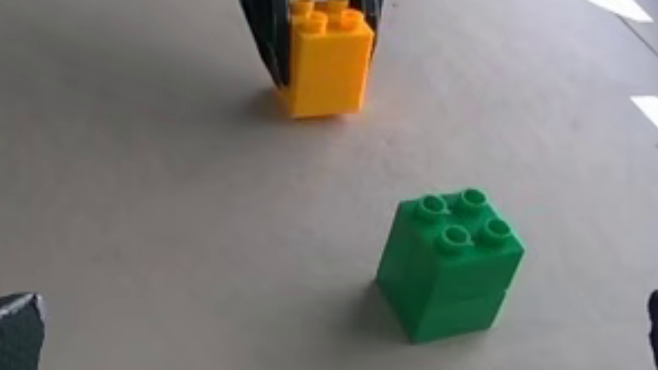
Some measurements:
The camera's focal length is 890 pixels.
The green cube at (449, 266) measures 0.049 meters across.
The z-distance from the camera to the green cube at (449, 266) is 0.258 meters.
